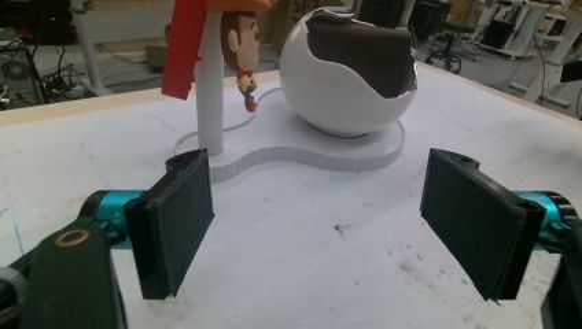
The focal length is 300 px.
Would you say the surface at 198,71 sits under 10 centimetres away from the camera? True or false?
false

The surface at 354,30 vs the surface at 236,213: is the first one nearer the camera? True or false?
false

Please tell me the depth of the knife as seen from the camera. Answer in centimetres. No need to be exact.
I can't see the knife here.

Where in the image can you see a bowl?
350,70

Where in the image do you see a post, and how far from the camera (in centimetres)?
207,103, 22 centimetres

